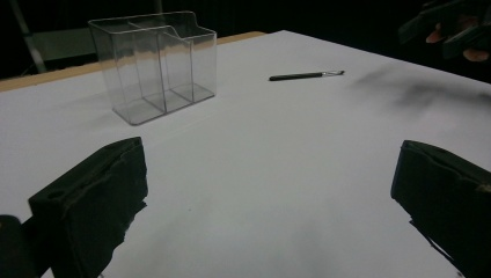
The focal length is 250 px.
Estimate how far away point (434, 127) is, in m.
0.328
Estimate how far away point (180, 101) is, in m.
0.318
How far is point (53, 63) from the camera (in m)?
1.504
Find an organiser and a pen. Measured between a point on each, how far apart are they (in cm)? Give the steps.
Organiser: at (155, 49), depth: about 26.1 cm
Pen: at (335, 72), depth: about 46.8 cm
Difference across the image: about 26.3 cm
Depth difference = 46.8 - 26.1 = 20.7 cm
Straight-line distance = sqrt(difference across the image^2 + depth difference^2) = sqrt(26.3^2 + 20.7^2) = 33.5 cm
